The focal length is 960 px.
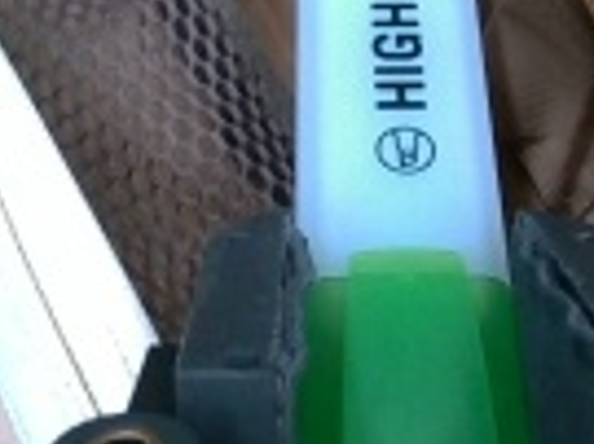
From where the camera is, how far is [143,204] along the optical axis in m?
0.145

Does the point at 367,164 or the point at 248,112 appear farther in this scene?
the point at 248,112

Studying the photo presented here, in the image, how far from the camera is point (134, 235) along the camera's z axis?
0.142 m

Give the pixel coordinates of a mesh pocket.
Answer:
(121, 68)

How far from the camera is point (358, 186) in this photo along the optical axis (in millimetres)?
101

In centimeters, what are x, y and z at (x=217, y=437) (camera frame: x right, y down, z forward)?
(-0.6, 1.6, 7.2)

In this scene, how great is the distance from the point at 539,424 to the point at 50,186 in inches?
2.46

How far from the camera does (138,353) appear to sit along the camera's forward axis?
4.15 inches

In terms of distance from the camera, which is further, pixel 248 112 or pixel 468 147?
pixel 248 112

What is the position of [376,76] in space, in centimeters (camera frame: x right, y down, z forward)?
(0.9, -1.7, 11.3)

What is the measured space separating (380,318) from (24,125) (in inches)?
2.07

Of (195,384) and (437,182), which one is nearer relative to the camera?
(195,384)

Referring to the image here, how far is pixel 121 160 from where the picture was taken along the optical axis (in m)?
0.145

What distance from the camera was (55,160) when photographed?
114mm

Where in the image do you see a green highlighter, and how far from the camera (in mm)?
(402,200), 100 mm

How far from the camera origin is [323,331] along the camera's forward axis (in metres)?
0.090

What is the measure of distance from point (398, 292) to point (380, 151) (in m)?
0.020

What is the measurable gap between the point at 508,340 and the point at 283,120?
76mm

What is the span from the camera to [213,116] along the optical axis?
14.9 cm
